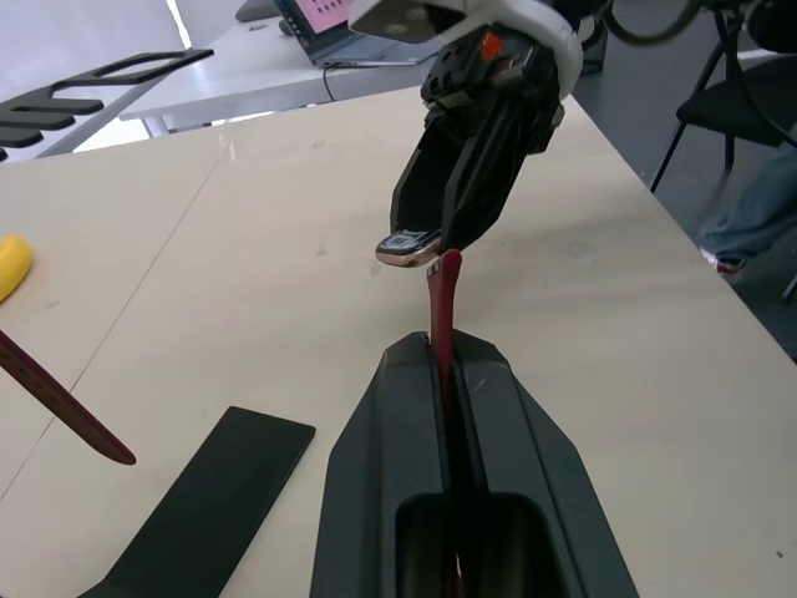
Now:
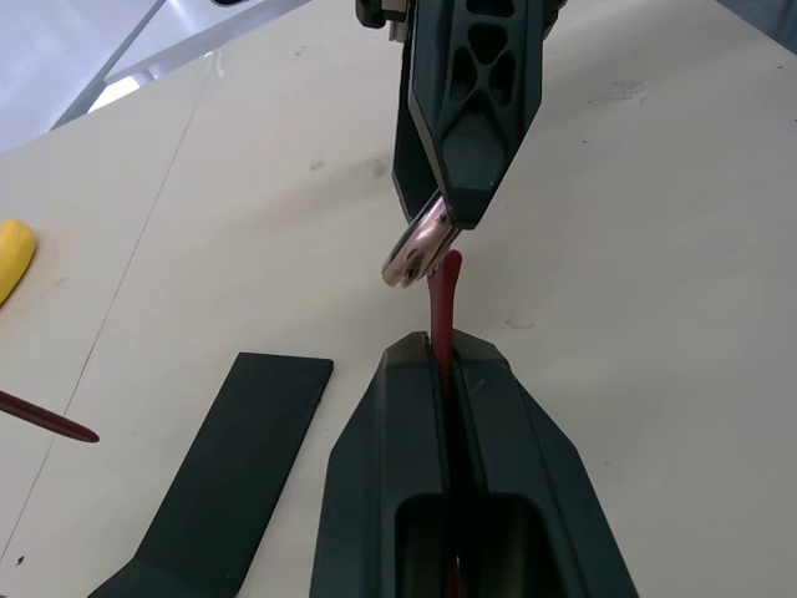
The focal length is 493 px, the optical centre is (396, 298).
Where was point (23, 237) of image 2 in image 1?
[22, 254]
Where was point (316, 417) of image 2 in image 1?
[294, 474]
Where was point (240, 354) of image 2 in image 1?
[231, 407]
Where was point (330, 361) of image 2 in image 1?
[312, 428]
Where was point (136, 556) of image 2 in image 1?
[106, 578]
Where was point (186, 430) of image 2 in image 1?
[170, 468]
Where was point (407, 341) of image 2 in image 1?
on the gripper
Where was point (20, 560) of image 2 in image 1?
out of view
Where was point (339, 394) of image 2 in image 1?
[317, 457]
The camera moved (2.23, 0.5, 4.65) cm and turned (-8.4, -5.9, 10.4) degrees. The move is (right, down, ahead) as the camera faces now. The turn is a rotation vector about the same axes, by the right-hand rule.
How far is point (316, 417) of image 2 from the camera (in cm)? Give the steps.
Match in image 1: (294, 474)
Lens distortion: small
With the camera's turn undone = (294, 474) rotated by (8.4, 5.9, -10.4) degrees = (374, 405)
Shift in x = 374 - 316 = 58 px
Pixels from centre = 374 - 396 = -22 px
Depth = (focal length × move right - pixels from centre × move ahead) / shift = (493 × 2.23 - (-22) × 4.65) / 58 = (1099.39 - (-102.3)) / 58 = 1201.69 / 58 = 20.7 cm
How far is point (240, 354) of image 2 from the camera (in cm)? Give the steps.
Match in image 1: (231, 407)
Lens distortion: small
With the camera's turn undone = (231, 407) rotated by (8.4, 5.9, -10.4) degrees = (304, 353)
Shift in x = 304 - 240 = 64 px
Pixels from centre = 304 - 396 = -92 px
Depth = (focal length × move right - pixels from centre × move ahead) / shift = (493 × 2.23 - (-92) × 4.65) / 64 = (1099.39 - (-427.8)) / 64 = 1527.19 / 64 = 23.9 cm
